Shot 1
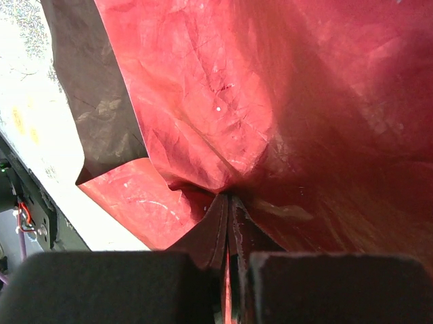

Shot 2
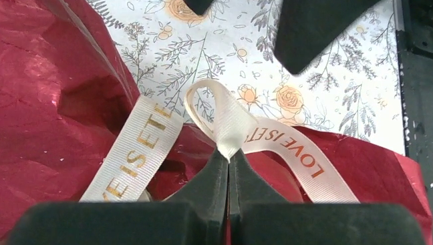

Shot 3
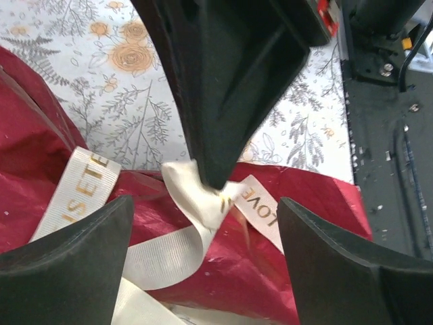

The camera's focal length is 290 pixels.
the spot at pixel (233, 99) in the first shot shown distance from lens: 12 centimetres
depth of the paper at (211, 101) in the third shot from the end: 13 centimetres
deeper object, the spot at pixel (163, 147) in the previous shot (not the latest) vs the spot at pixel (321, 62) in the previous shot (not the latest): the spot at pixel (321, 62) in the previous shot (not the latest)
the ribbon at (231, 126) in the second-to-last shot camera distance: 12 centimetres
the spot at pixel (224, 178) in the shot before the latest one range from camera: 10 centimetres
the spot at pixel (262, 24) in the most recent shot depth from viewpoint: 13 centimetres
